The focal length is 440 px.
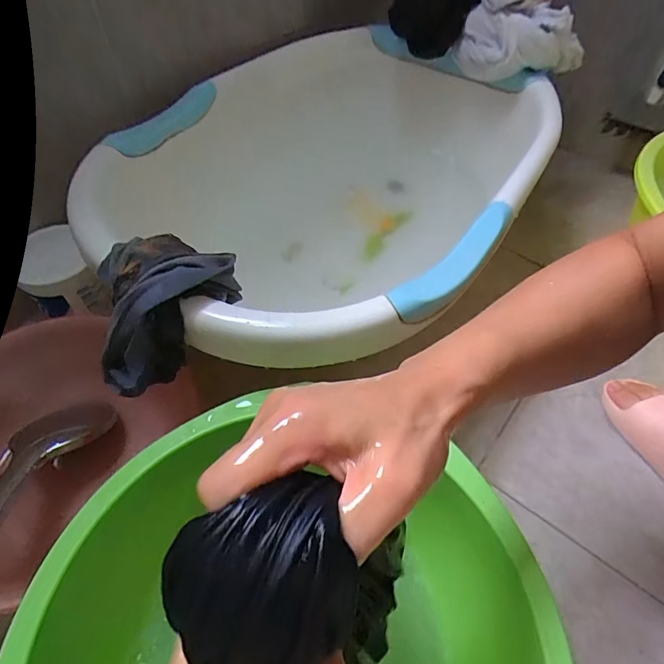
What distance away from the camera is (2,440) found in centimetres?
53.7

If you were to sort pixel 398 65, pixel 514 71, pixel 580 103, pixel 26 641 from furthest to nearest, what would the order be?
pixel 580 103, pixel 398 65, pixel 514 71, pixel 26 641

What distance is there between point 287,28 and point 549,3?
0.50 meters

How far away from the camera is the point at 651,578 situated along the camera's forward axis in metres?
0.48

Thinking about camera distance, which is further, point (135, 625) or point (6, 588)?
point (6, 588)

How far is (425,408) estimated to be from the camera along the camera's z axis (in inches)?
7.58

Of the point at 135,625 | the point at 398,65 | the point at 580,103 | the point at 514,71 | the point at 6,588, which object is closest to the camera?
the point at 135,625

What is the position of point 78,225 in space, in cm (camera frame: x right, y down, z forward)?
(-26.0, -10.9, 44.8)

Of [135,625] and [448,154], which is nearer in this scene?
[135,625]

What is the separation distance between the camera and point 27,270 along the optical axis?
539 mm

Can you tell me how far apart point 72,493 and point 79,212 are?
1.069ft

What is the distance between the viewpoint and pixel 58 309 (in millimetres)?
590

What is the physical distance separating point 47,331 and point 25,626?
34.2cm

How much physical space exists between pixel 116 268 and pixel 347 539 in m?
0.33

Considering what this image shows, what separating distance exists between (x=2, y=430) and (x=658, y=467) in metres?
0.81

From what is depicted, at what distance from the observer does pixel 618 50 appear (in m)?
0.84

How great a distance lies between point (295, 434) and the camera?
0.17m

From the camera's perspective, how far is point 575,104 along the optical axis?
890 millimetres

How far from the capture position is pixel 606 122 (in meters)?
0.94

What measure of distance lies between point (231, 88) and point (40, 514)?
2.249 ft

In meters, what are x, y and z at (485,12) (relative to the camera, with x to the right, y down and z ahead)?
(0.227, -0.472, 0.645)

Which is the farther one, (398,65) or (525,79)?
(398,65)

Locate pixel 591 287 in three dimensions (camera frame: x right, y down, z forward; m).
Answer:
(0.155, -0.026, 0.260)
